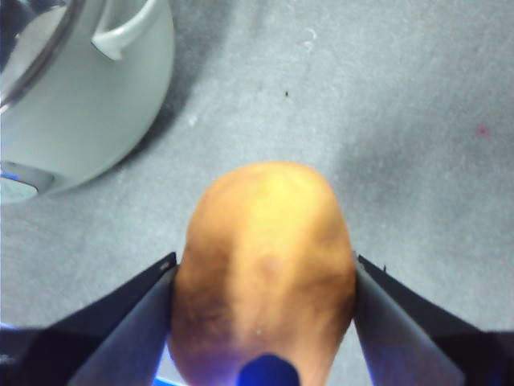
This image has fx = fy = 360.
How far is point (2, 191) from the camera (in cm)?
25.4
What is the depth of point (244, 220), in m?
0.10
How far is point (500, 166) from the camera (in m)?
0.28
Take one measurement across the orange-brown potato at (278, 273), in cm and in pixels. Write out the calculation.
Actual size ~ 5.6 cm
Endpoints: (177, 273), (356, 273)
Size in pixels = 356 - 177 = 179 px
